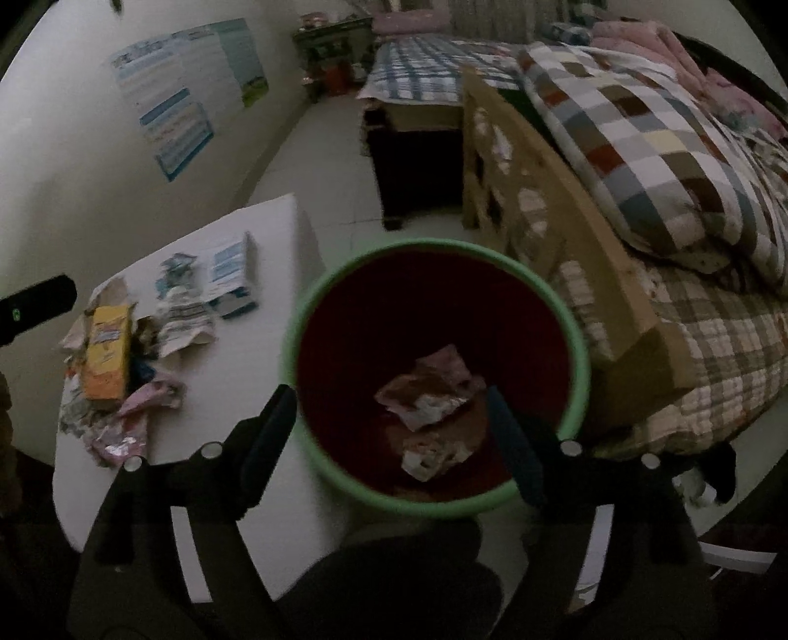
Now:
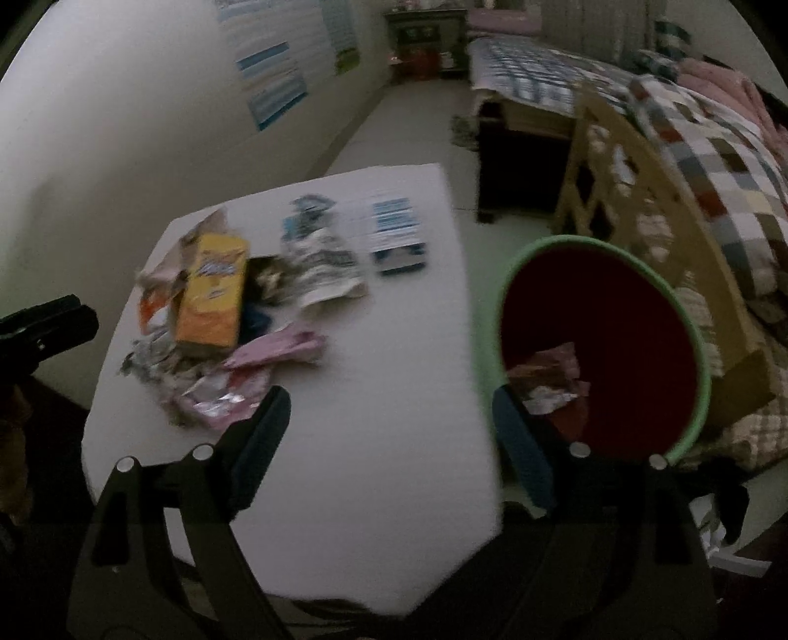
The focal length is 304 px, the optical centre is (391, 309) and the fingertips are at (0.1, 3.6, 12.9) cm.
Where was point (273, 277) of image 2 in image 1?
[148, 335]
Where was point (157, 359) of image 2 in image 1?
[80, 416]
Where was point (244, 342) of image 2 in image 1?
[130, 394]
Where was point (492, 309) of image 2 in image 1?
[291, 338]
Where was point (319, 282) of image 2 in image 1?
[170, 337]
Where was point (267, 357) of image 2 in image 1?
[137, 405]
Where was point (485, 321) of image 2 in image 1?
[286, 351]
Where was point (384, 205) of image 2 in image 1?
[222, 253]
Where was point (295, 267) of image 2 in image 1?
[159, 324]
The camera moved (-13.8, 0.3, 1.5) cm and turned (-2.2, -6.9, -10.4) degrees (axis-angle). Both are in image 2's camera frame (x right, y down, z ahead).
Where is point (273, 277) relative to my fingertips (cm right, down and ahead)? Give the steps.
Match in image 1: (148, 335)
Lens distortion: too large to triangulate
Depth: about 30.2 cm
Right of the camera: about -12.5 cm
Down from the camera: about -3.4 cm
From the fingertips = (right, down, depth) - fingertips = (-12.5, -3.4, 30.2) - (0.1, 3.6, 12.9) = (-12.6, -7.0, 17.3) cm
Between the fingers? no
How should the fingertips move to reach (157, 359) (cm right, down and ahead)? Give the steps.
Match in image 1: (80, 416)
Lens distortion: too large to triangulate
Depth: about 23.3 cm
Right of the camera: about -23.3 cm
Down from the camera: about 5.0 cm
From the fingertips = (right, down, depth) - fingertips = (-23.3, 5.0, 23.3) - (0.1, 3.6, 12.9) = (-23.4, 1.4, 10.4) cm
Between the fingers? no
